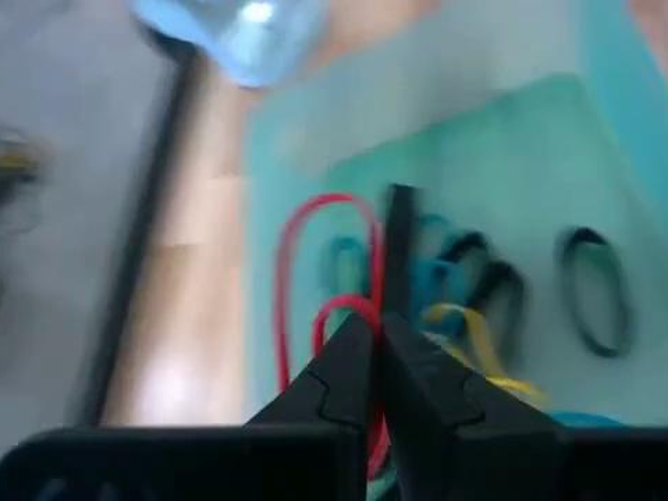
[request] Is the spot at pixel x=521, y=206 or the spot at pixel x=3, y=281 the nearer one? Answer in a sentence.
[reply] Of the spot at pixel x=521, y=206 and the spot at pixel x=3, y=281, the lower depth value goes to the spot at pixel x=521, y=206.
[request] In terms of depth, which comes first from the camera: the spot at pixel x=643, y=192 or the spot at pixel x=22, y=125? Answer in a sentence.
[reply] Between the spot at pixel x=643, y=192 and the spot at pixel x=22, y=125, the one more in the foreground is the spot at pixel x=643, y=192.
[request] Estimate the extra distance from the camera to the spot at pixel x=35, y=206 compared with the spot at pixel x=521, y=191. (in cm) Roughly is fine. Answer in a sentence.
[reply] The difference in camera distance, the spot at pixel x=35, y=206 minus the spot at pixel x=521, y=191, is 208 centimetres.
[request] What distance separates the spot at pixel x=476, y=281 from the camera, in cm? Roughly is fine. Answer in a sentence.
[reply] The distance from the camera to the spot at pixel x=476, y=281 is 21 centimetres.
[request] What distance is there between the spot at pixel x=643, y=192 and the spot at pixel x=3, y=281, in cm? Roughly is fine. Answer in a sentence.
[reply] In the real scene, the spot at pixel x=643, y=192 and the spot at pixel x=3, y=281 are separated by 268 centimetres, point to point.
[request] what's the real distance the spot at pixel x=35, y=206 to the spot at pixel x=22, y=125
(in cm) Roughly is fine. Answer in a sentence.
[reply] distance from the spot at pixel x=35, y=206 to the spot at pixel x=22, y=125 is roughly 77 centimetres
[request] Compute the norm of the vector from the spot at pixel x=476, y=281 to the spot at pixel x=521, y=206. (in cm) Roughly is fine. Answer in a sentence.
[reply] Going straight from the spot at pixel x=476, y=281 to the spot at pixel x=521, y=206 covers 5 centimetres.
